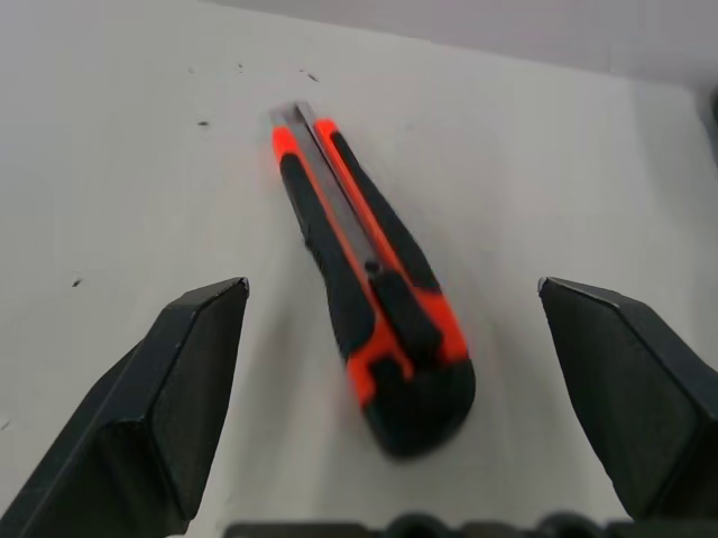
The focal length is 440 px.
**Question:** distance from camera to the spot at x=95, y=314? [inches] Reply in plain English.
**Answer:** Seen from the camera, the spot at x=95, y=314 lies at a depth of 5.1 in.

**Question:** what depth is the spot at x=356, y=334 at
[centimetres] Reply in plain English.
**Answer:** Relative to the camera, the spot at x=356, y=334 sits at a depth of 12.4 cm.

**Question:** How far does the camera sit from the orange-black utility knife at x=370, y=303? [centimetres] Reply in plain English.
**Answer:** The distance from the camera to the orange-black utility knife at x=370, y=303 is 12.8 cm.

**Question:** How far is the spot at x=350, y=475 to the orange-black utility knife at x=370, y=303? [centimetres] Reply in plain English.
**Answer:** distance from the spot at x=350, y=475 to the orange-black utility knife at x=370, y=303 is roughly 4.6 cm

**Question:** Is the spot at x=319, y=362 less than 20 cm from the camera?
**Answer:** Yep

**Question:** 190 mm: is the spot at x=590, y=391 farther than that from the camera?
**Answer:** Nope

